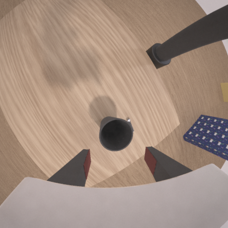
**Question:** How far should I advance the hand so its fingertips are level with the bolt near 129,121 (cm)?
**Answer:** Approx. 20.7 cm.

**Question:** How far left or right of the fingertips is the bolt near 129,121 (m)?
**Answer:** 0.054 m to the right.

